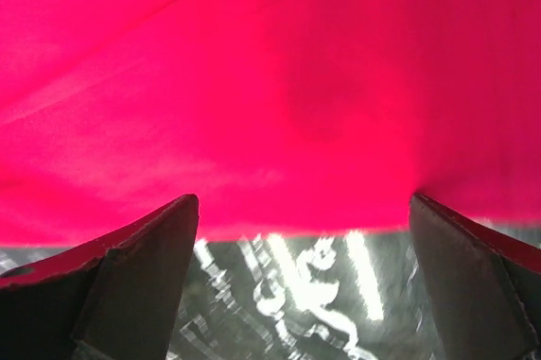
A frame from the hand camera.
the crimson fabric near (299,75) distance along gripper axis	3.7 cm.
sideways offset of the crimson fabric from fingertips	Left 0.1 cm.
